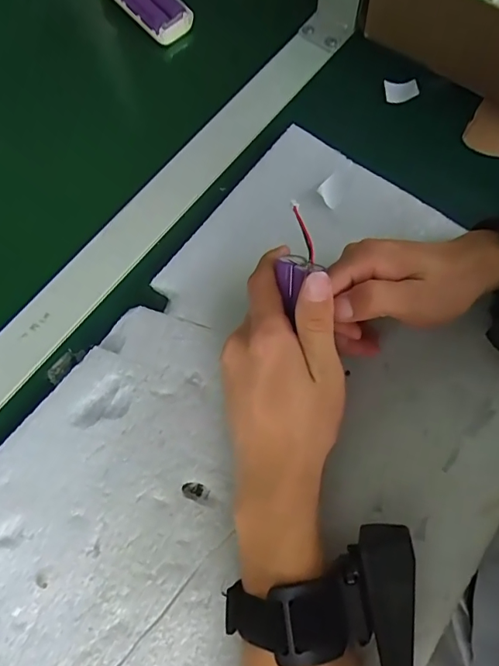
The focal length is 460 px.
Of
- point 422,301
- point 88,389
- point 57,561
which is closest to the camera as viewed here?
point 422,301

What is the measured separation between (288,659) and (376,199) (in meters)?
0.296

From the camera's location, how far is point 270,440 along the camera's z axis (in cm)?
24.1

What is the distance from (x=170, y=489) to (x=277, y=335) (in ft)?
0.424

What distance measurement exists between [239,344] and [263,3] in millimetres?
407

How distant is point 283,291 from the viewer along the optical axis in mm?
257

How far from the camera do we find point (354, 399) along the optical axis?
30.7 centimetres

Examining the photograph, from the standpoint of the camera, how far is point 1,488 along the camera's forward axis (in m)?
0.295

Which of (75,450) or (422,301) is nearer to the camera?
(422,301)

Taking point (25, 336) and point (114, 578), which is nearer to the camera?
point (114, 578)

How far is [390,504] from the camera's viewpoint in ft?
0.944

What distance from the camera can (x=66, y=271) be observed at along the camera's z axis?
35.0cm

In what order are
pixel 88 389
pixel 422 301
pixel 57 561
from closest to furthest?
pixel 422 301
pixel 57 561
pixel 88 389

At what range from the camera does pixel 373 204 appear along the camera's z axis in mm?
345

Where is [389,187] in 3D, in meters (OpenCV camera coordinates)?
(0.107, -0.111, 0.345)

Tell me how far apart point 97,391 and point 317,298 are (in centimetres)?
16.8

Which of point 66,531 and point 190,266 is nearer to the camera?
point 66,531

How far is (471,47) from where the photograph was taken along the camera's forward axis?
0.360 meters

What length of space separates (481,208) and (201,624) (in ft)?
1.352

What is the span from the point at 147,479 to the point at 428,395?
19.2cm

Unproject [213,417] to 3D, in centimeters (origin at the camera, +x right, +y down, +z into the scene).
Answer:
(-2.4, 5.6, 30.8)

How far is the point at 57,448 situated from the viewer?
0.303 metres

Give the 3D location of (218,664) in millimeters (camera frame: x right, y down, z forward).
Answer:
(-18, 189, 266)
